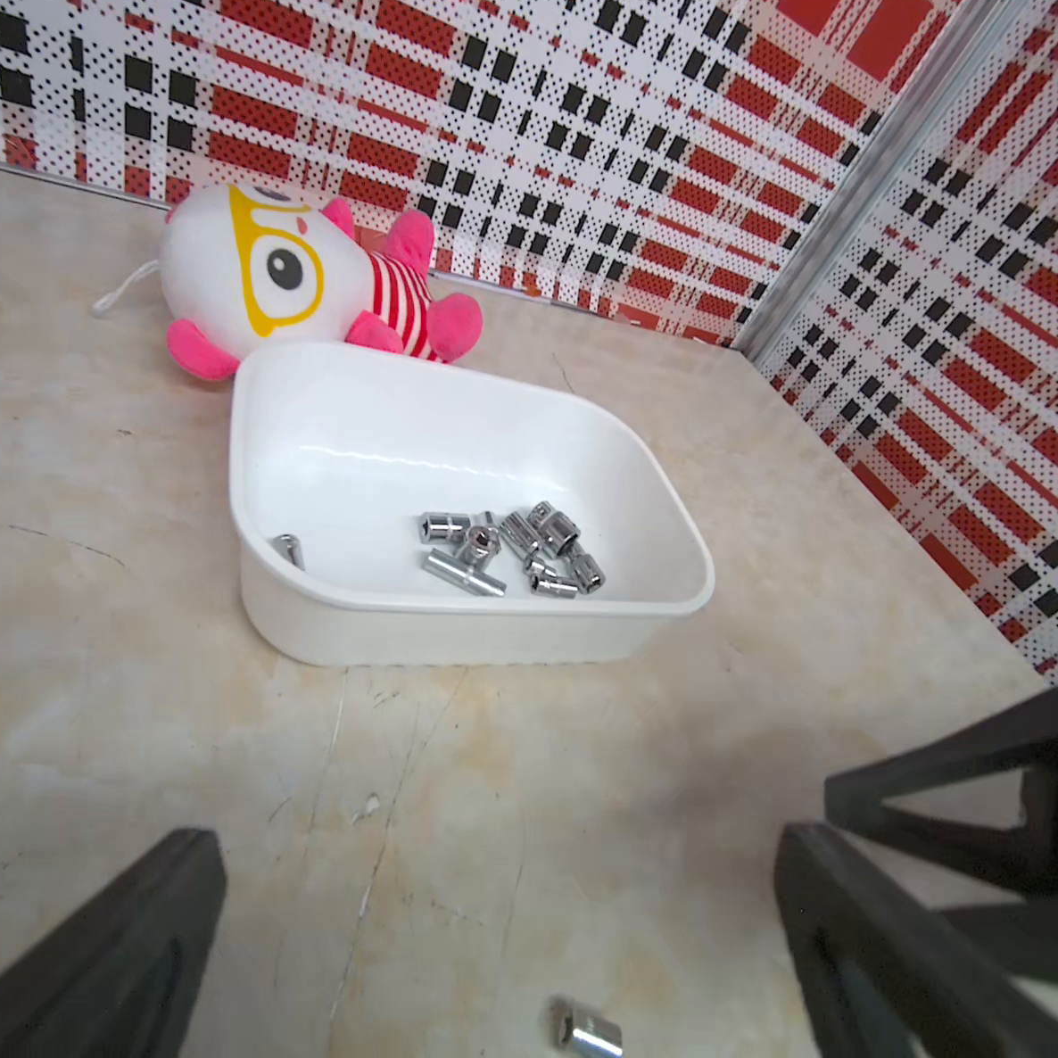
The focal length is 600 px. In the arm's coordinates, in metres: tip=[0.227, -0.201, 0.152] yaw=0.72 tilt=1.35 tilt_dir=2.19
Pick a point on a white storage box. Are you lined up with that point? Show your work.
White storage box: at (371, 439)
Where the gripper would land if lowered vertically: (311, 1054)
Offset right in the picture ≈ -0.029 m (measured parallel to the ground, though from here the point appears right of the landing spot)
Offset up in the picture ≈ 0.265 m
Picture right, in the arm's axes = (cos(yaw), sin(yaw)) = (cos(0.72), sin(0.72)) = (0.752, 0.659)
Picture up, in the arm's axes = (-sin(yaw), cos(yaw)) = (-0.659, 0.752)
Move = offset right · picture right + offset up · picture up = -0.029 · (0.752, 0.659) + 0.265 · (-0.659, 0.752) = (-0.196, 0.180) m
New position = tip + move = (0.227, -0.201) + (-0.196, 0.180) = (0.031, -0.021) m
Distance to move = √((-0.196)² + 0.180²) = 0.266 m
Lined up (within 0.02 m)? 0.266 ≥ 0.02, so no
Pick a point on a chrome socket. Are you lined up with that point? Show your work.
Chrome socket: at (442, 565)
Where the gripper would land if lowered vertically: (311, 1054)
Offset right in the picture ≈ 0.026 m
Offset up in the picture ≈ 0.195 m
Picture right, in the arm's axes = (cos(yaw), sin(yaw)) = (cos(0.72), sin(0.72)) = (0.752, 0.659)
Picture up, in the arm's axes = (-sin(yaw), cos(yaw)) = (-0.659, 0.752)
Move = offset right · picture right + offset up · picture up = 0.026 · (0.752, 0.659) + 0.195 · (-0.659, 0.752) = (-0.109, 0.164) m
New position = tip + move = (0.227, -0.201) + (-0.109, 0.164) = (0.118, -0.037) m
Distance to move = √((-0.109)² + 0.164²) = 0.197 m
Lined up (within 0.02 m)? 0.197 ≥ 0.02, so no
